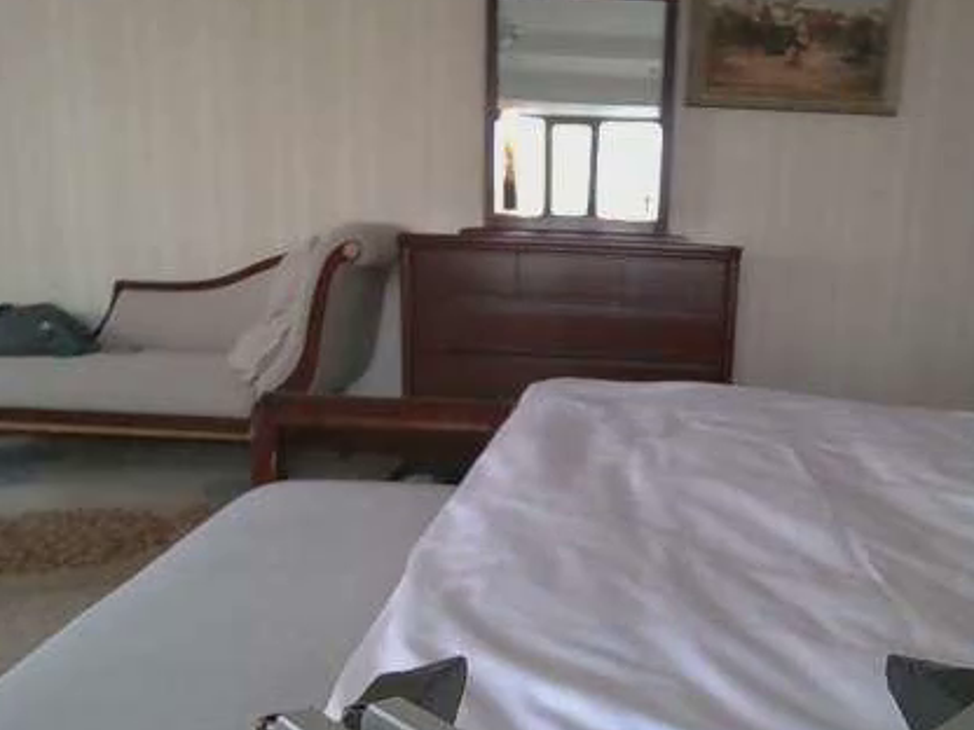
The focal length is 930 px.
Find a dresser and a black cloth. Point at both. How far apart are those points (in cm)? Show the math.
Dresser: at (509, 312), depth: about 315.2 cm
Black cloth: at (33, 328), depth: about 328.7 cm
Offset across the image: about 172.3 cm
Depth offset = 328.7 - 315.2 = 13.5 cm
Straight-line distance = sqrt(offset across the image^2 + depth offset^2) = sqrt(172.3^2 + 13.5^2) = 172.8 cm
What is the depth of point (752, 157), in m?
3.49
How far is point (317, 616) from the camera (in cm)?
110.7
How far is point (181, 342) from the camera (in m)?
3.48
